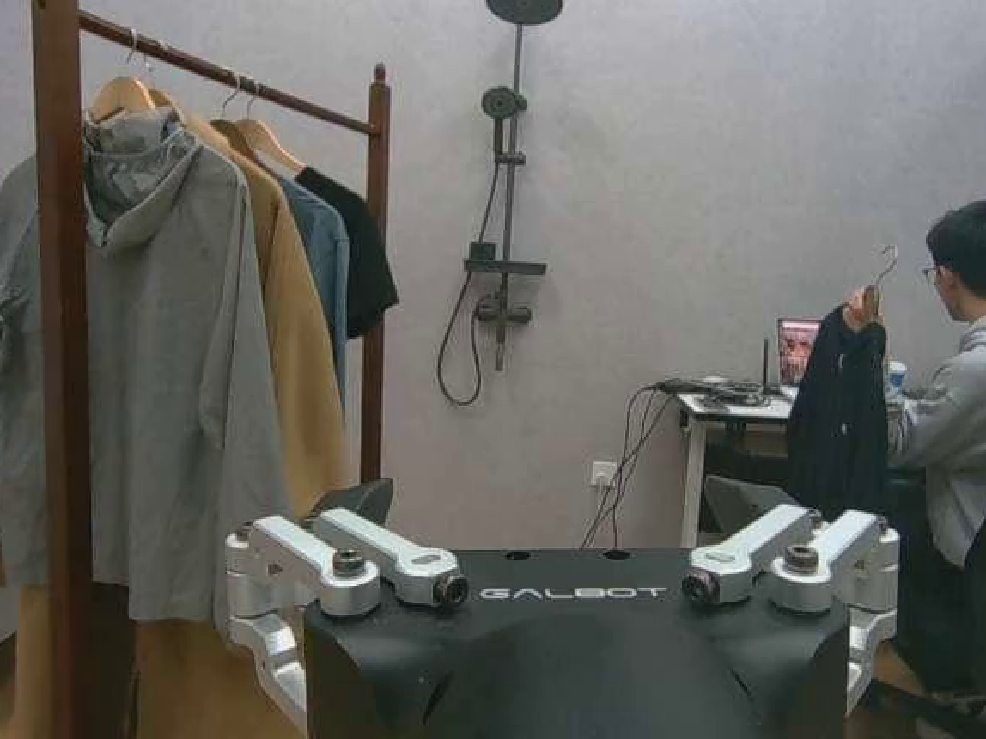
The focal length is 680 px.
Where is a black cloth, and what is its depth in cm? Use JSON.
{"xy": [840, 416], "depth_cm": 143.9}
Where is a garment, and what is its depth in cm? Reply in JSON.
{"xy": [962, 433], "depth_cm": 135.9}
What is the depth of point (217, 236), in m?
0.861
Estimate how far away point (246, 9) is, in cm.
233.0
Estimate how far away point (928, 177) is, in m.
2.341
